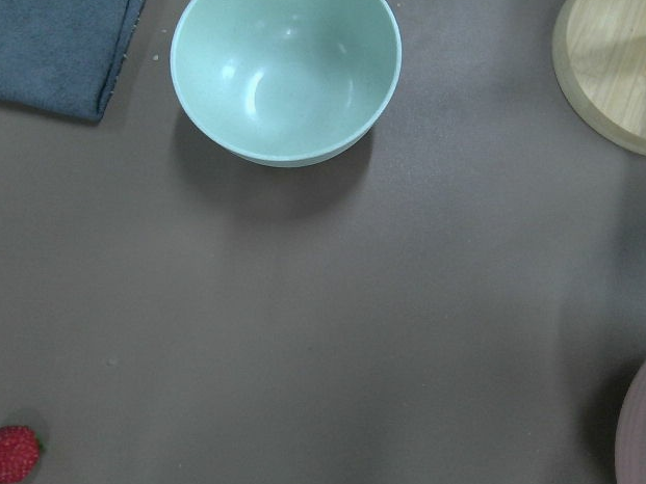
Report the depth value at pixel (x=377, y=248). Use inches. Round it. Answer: 12in or so.
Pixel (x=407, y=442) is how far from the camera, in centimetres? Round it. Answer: Its depth is about 29cm.
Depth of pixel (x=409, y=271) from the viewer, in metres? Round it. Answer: 0.31m or so.
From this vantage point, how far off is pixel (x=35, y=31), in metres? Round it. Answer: Roughly 0.34m.
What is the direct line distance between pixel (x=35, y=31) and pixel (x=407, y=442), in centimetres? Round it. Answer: That's roughly 38cm.
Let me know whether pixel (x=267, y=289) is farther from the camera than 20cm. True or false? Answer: true
